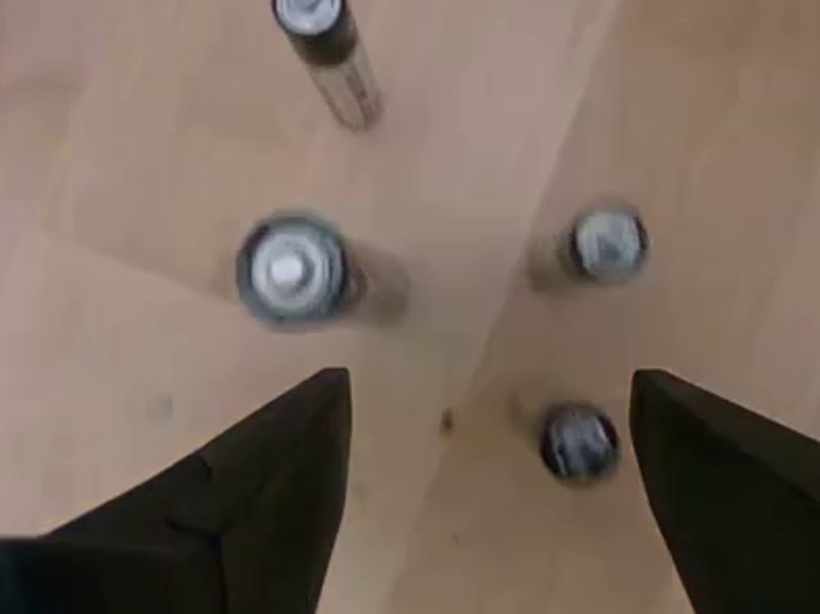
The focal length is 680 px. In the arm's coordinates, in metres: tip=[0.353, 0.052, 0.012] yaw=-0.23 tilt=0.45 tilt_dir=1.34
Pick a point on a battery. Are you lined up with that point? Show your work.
Battery: pixel (311, 11)
Where the gripper would land: (500, 395)
Gap right in the image ≈ -0.028 m
Gap up in the image ≈ 0.053 m
Image right, in the arm's axes = (cos(yaw), sin(yaw)) = (cos(-0.23), sin(-0.23)) = (0.974, -0.228)
Image up, in the arm's axes = (-sin(yaw), cos(yaw)) = (0.228, 0.974)
Move = gap right × image right + gap up × image up = -0.028 × (0.974, -0.228) + 0.053 × (0.228, 0.974) = (-0.015, 0.058) m
Target = tip + move = (0.353, 0.052) + (-0.015, 0.058) = (0.338, 0.110) m
Distance to move = √((-0.015)² + 0.058²) = 0.060 m
Lined up (within 0.02 m)? 0.060 ≥ 0.02, so no
